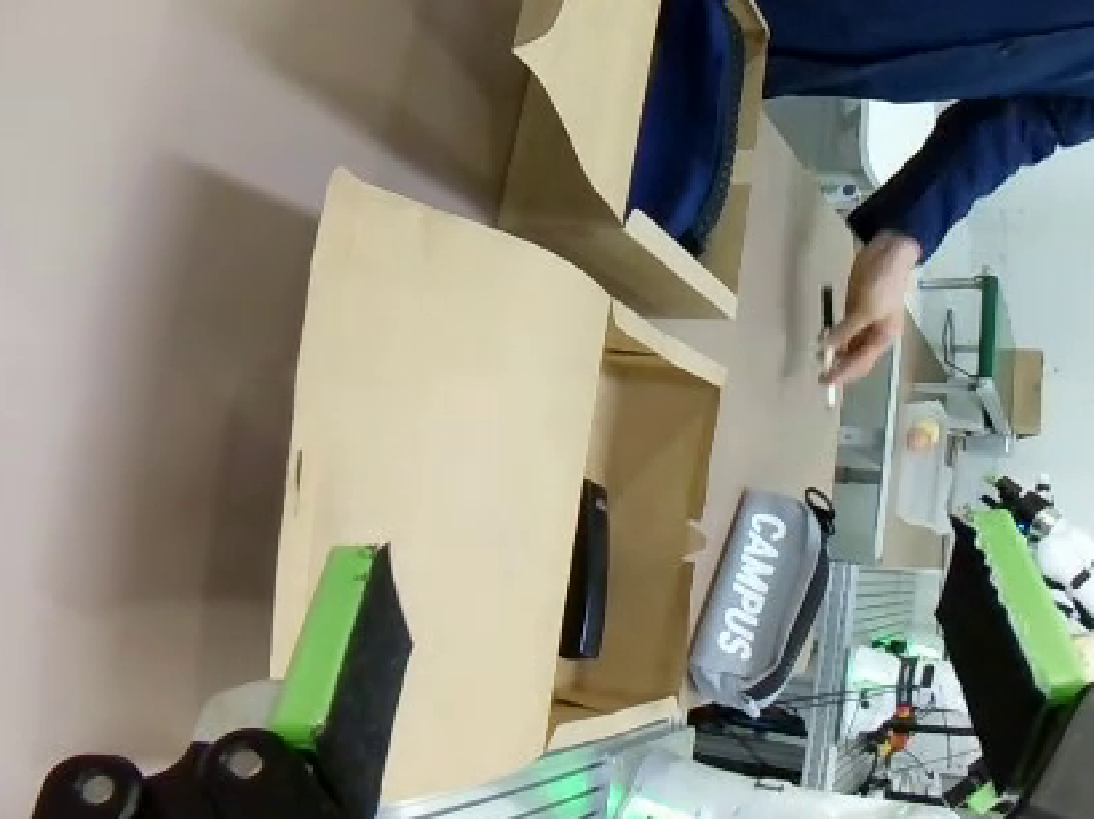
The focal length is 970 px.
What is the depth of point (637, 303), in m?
0.674
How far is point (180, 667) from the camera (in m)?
0.363
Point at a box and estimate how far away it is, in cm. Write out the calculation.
Position in the image: (474, 378)
Endpoints: (456, 788), (526, 241)
Span in the image = √((526 - 456)² + (788 - 241)²) = 551 px
Real span ≈ 24.6 cm
Depth = focal length · real span / span in the image = 970 · 24.6 / 551 = 43.3 cm
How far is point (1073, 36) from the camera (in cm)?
73.9
